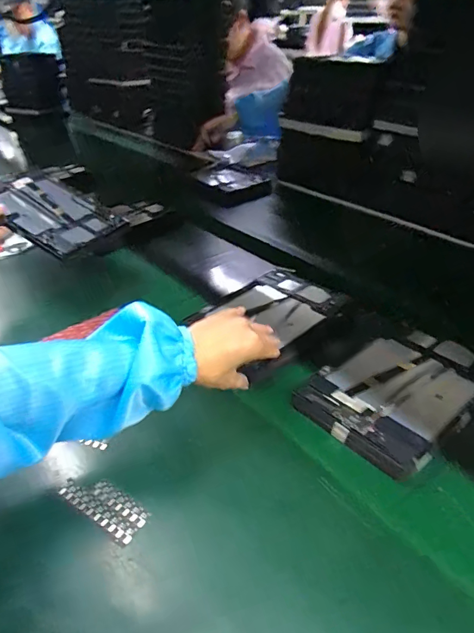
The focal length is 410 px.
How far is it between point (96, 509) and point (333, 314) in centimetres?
42.3

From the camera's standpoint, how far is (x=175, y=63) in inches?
58.95

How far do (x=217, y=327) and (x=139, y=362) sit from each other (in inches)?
4.05

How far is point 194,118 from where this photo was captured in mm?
1716

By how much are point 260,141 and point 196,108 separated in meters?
0.353

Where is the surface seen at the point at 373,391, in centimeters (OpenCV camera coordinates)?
(15.8, 9.5, 49.5)

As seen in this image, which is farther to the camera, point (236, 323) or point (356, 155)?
point (356, 155)

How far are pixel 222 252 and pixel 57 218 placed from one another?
0.327 meters

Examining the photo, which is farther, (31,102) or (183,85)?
(31,102)

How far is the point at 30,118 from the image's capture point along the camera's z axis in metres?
1.975

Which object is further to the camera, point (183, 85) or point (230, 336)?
point (183, 85)

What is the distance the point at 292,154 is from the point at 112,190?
808 millimetres

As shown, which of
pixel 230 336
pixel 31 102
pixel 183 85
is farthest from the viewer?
pixel 31 102

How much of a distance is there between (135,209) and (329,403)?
2.235ft

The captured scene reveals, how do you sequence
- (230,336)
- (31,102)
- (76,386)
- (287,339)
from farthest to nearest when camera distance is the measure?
(31,102)
(287,339)
(230,336)
(76,386)

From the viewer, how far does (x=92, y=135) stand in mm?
1829

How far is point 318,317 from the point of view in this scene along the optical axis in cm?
62.1

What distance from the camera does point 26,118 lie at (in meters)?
1.987

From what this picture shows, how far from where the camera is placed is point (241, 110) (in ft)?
4.475

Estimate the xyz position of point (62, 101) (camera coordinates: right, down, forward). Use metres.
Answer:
(-0.789, -0.924, 1.905)

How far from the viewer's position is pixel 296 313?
2.090ft

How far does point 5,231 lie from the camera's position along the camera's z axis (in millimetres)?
635

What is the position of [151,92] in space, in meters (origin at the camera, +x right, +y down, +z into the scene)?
(-0.335, -0.804, 1.641)
